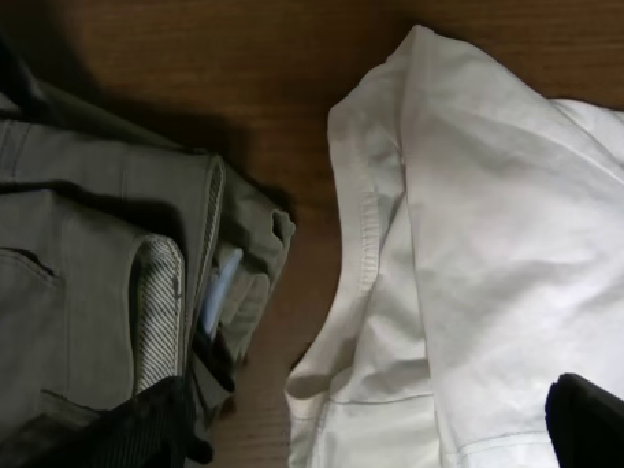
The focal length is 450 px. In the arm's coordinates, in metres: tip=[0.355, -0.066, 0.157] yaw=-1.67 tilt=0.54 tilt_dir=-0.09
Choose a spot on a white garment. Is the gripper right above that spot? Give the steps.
White garment: at (574, 233)
Going straight down, the gripper lands at: (370, 323)
Error right in the picture ≈ 0.113 m
Error up in the picture ≈ 0.052 m
Picture right, in the arm's axes = (cos(yaw), sin(yaw)) = (cos(-1.67), sin(-1.67)) = (-0.099, -0.995)
Picture up, in the arm's axes = (-sin(yaw), cos(yaw)) = (0.995, -0.099)
Move = error right * picture right + error up * picture up = 0.113 * (-0.099, -0.995) + 0.052 * (0.995, -0.099) = (0.041, -0.118) m
New position = tip + move = (0.355, -0.066) + (0.041, -0.118) = (0.396, -0.184) m
Distance to move = sqrt(0.041^2 + (-0.118)^2) = 0.125 m
Lined up (within 0.02 m)? 0.125 >= 0.02, so no
